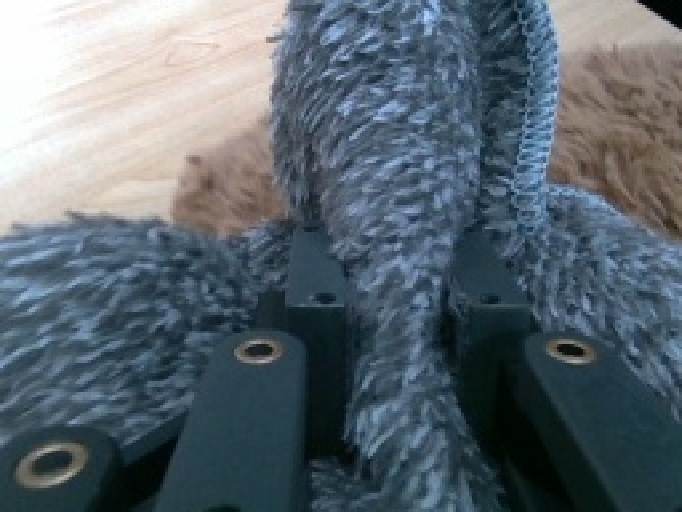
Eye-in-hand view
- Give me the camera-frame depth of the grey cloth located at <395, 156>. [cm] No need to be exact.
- 10 cm
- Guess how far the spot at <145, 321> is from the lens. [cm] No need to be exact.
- 10 cm
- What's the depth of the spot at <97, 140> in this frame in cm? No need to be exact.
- 24 cm
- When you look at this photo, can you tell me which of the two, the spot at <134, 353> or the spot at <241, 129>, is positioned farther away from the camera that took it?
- The spot at <241, 129>
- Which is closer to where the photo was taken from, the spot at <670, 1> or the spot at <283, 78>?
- The spot at <283, 78>
